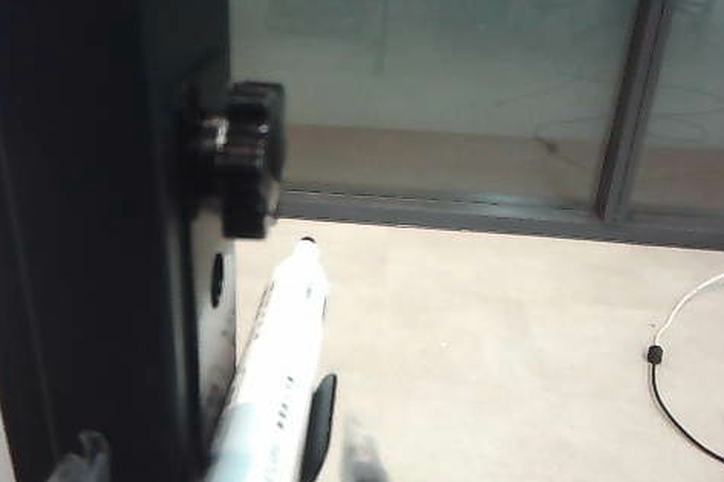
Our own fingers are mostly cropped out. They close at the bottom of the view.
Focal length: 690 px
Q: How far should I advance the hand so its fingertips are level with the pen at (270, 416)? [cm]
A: 1.5 cm
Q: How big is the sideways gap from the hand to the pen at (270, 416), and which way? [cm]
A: right: 0.6 cm
